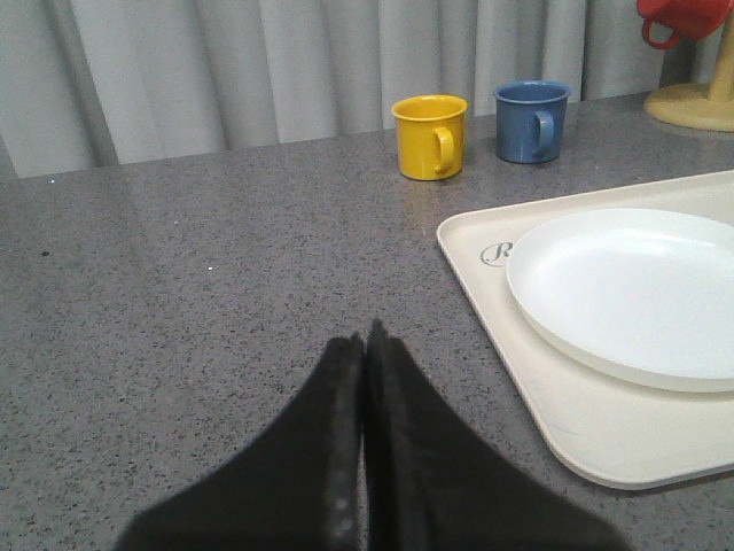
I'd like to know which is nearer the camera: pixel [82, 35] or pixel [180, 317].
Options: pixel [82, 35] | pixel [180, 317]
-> pixel [180, 317]
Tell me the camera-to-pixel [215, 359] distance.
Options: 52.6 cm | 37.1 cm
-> 37.1 cm
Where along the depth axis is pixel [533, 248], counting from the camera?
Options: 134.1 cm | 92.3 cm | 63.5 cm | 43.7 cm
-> 43.7 cm
